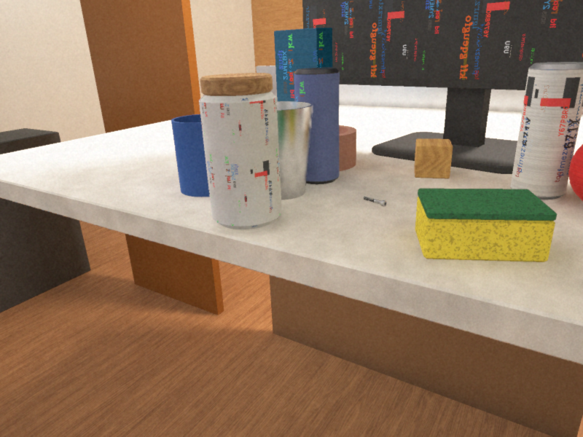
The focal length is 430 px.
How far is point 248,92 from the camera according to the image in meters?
0.364

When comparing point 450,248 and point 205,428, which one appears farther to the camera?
point 205,428

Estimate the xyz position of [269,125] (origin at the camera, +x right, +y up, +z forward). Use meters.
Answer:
(-0.020, 0.082, 0.383)

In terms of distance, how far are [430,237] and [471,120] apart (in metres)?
0.380

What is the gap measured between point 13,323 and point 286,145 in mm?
1885

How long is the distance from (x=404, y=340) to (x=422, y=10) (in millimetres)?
1037

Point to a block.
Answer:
(433, 158)

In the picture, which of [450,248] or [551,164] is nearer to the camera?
[450,248]

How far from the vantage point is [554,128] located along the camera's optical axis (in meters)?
0.425

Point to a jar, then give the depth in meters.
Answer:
(241,148), 0.376 meters

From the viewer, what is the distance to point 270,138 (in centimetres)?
38.7

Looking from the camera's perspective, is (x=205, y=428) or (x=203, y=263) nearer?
(x=205, y=428)

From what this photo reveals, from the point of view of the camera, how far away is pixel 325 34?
655 mm

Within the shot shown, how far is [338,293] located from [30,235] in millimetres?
2029

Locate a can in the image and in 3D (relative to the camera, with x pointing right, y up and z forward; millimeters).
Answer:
(549,128), at (253, 88, 427)

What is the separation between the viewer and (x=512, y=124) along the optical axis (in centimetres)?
86.2

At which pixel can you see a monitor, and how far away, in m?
(450, 59), 0.625 m

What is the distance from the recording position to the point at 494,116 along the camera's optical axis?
959 mm

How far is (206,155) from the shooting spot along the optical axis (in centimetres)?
39.7

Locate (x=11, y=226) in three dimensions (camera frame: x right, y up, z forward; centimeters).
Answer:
(-122.1, -3.3, 189.5)

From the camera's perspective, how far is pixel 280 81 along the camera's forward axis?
71.5cm
